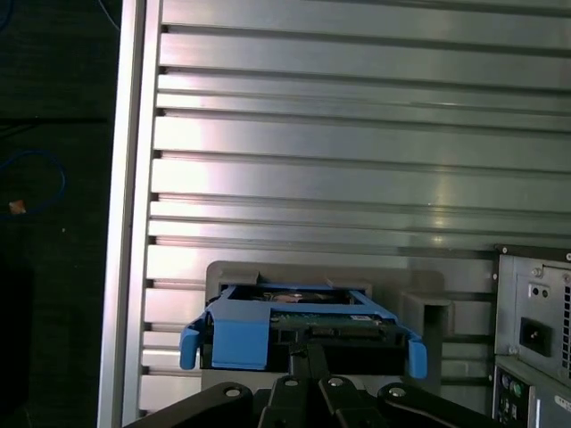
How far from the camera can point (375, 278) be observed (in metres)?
0.321

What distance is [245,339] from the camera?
6.51 inches

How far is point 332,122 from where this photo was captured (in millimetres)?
331

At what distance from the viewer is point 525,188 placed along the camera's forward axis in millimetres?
334

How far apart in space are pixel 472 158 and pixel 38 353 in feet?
4.325

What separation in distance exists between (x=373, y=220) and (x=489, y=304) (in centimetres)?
13.5

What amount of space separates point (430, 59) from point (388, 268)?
20.3 cm

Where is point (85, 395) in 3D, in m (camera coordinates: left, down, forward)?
(0.636, 0.562, 1.105)

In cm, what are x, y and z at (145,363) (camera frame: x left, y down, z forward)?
(12.8, 13.2, 31.9)

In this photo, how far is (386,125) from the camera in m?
0.331

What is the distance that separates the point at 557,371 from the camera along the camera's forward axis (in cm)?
26.6

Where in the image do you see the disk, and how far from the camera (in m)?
[294, 325], 0.174 m

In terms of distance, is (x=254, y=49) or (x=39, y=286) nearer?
(x=254, y=49)

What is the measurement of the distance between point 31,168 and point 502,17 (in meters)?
1.294

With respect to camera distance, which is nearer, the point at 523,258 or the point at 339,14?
the point at 523,258

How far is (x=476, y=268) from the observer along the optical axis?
0.330m

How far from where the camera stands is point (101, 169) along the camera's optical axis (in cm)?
113.0

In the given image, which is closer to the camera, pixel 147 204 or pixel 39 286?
pixel 147 204
